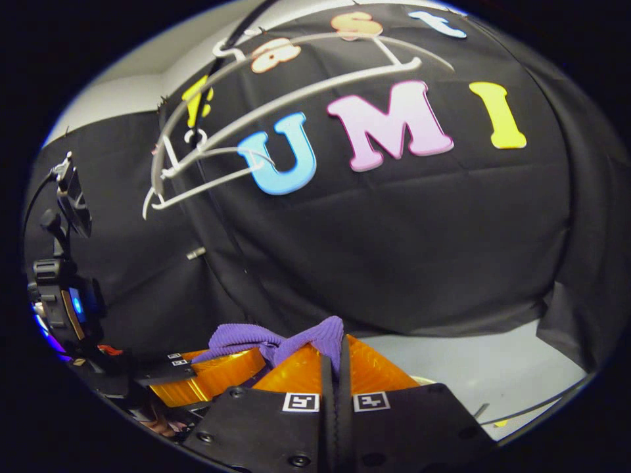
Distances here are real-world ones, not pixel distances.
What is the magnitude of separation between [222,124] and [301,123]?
1.287ft

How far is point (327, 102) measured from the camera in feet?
1.836

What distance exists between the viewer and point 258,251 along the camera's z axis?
37.76 inches

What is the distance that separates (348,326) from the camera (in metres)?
1.012

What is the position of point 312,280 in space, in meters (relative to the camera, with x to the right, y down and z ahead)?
(-0.015, 0.222, 0.910)

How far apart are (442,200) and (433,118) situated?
0.963 feet

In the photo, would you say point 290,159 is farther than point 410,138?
Yes

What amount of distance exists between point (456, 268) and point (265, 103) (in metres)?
1.014

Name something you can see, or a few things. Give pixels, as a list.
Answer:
- white hangers (281, 104)
- purple garment (246, 338)

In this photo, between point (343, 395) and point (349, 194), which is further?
point (349, 194)

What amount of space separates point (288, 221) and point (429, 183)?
53.1 centimetres

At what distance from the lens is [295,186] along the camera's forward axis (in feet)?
2.408

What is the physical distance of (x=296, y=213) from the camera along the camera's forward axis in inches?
30.81

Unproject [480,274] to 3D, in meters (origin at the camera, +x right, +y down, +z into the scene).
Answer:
(0.638, 0.167, 0.620)

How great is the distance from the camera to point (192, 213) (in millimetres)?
985

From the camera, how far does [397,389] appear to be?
0.205 ft

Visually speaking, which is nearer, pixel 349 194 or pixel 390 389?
pixel 390 389

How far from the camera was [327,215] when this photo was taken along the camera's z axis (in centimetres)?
73.8
